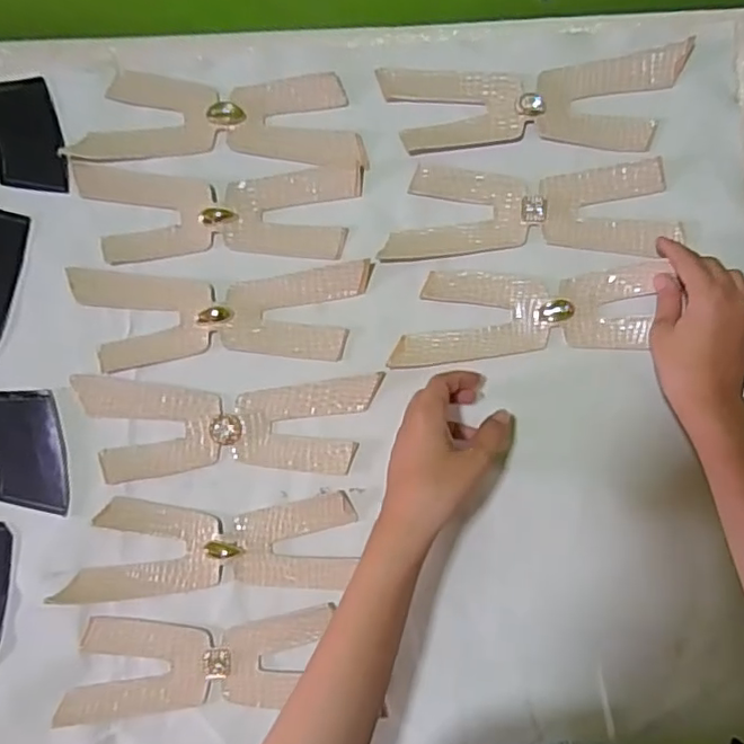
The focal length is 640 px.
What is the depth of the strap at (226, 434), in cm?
50.3
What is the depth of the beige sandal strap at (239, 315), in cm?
50.7
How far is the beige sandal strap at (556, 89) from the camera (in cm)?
50.7
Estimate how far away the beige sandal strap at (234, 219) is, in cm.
51.8
